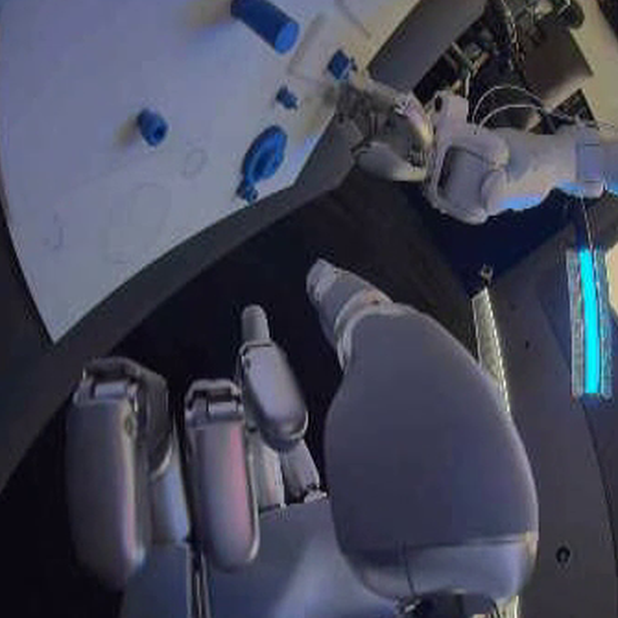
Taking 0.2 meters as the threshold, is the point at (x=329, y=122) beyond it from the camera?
Yes.
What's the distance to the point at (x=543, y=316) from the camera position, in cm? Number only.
145.6
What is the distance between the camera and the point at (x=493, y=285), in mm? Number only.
2141
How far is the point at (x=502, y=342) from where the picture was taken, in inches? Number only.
68.1
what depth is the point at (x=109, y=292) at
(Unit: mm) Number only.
184
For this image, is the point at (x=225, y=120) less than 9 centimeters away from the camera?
No.
